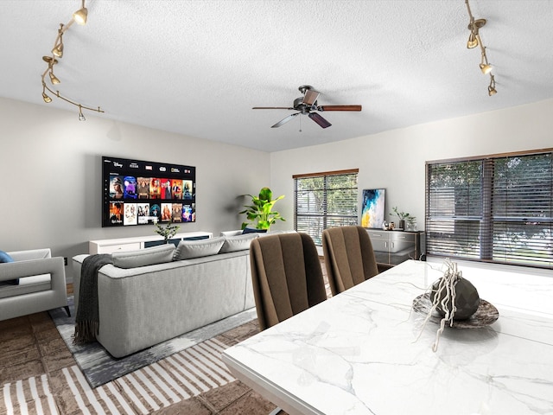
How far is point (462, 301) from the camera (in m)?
0.96
